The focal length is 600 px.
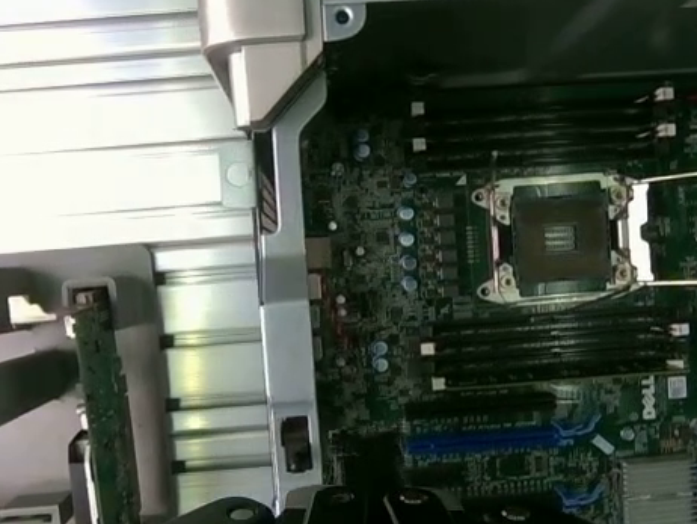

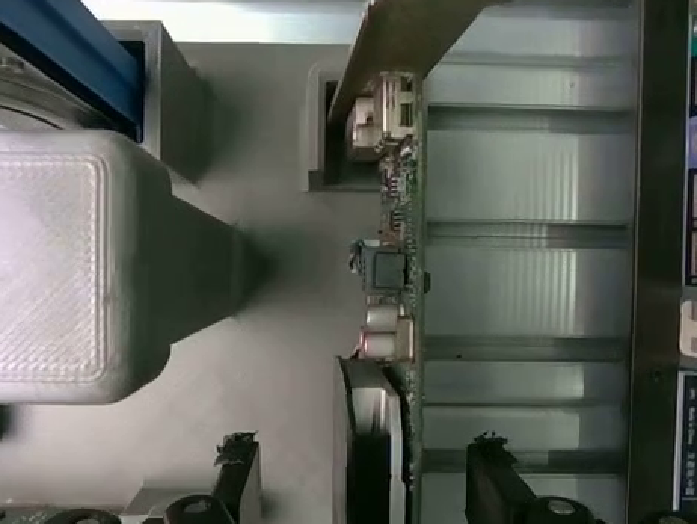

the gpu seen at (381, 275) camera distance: 13cm
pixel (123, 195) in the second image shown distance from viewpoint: 6cm
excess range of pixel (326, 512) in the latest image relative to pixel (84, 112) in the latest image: 6cm
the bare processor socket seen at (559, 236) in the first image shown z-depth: 36cm
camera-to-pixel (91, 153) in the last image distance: 6cm
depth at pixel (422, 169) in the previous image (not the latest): 35cm
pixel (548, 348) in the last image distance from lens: 21cm
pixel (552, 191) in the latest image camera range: 21cm
